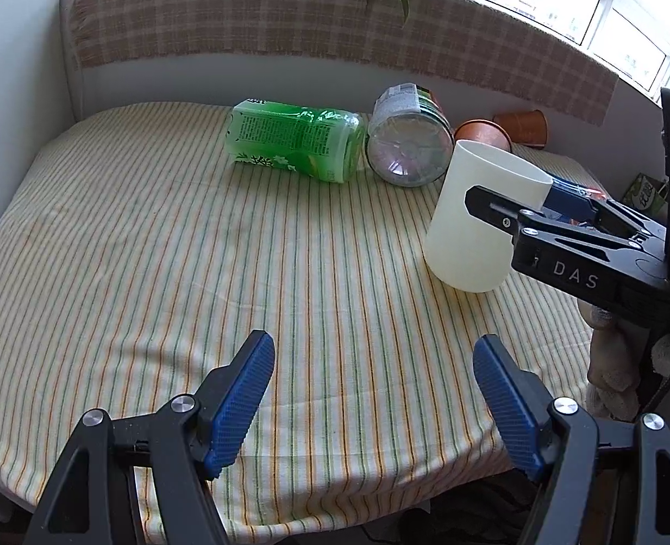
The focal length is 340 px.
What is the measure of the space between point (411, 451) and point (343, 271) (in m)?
0.132

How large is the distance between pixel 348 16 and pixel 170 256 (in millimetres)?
356

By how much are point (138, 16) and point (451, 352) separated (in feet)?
1.706

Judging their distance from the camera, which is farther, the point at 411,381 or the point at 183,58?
the point at 183,58

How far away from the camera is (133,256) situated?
0.713ft

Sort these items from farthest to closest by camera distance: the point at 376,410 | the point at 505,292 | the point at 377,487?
the point at 505,292 → the point at 376,410 → the point at 377,487

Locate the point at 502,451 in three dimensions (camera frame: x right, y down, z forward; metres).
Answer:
(0.103, 0.117, 0.173)

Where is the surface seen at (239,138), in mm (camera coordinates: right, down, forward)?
(-87, -116, 272)

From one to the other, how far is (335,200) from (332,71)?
23.7cm

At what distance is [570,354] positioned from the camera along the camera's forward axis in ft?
0.714

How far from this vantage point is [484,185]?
0.182 m

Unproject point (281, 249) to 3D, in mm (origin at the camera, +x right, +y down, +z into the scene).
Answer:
(-39, -16, 245)

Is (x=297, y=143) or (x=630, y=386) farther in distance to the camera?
(x=297, y=143)

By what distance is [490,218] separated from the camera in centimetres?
17.1

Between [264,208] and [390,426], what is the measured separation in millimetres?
191

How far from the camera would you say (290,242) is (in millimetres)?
250

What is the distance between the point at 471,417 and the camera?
183mm

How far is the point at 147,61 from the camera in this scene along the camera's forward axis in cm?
34.1

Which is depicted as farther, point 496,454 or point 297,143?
point 297,143

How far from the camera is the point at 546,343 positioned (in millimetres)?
223

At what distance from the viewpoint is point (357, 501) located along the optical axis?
0.157m

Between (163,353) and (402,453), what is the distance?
150 millimetres

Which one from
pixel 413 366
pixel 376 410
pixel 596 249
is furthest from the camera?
pixel 413 366
